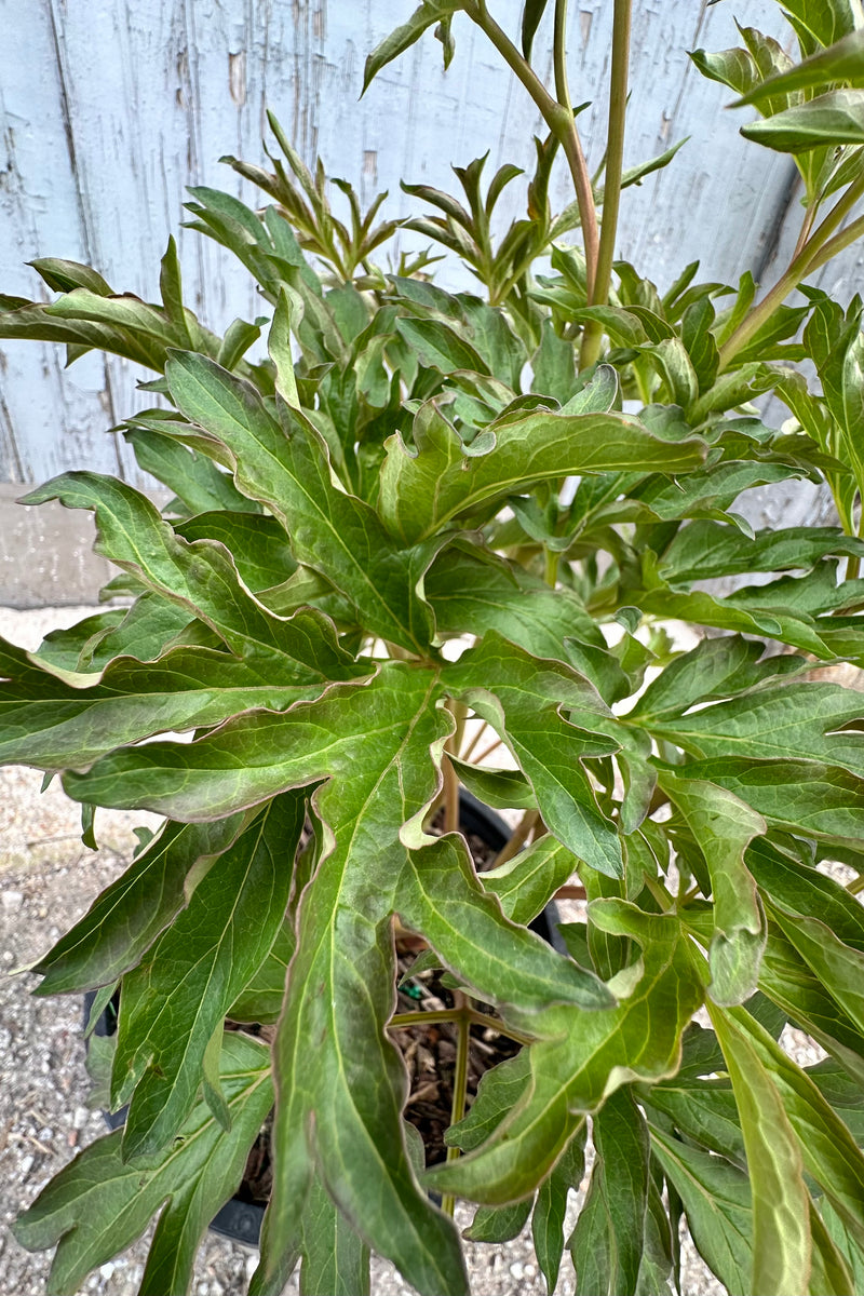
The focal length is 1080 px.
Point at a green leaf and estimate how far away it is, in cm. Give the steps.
Location: (248, 753)
Opposite edges: (76, 797), (433, 686)
Size in the image = √((433 - 76)² + (797 - 686)²) = 374 px
True size ≈ 10.5 cm
Distance from the camera = focal length × true size / size in the image = 1080 × 10.5 / 374 = 30.3 cm
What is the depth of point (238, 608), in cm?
32.3
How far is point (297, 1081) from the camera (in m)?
0.265
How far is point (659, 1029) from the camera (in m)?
0.297
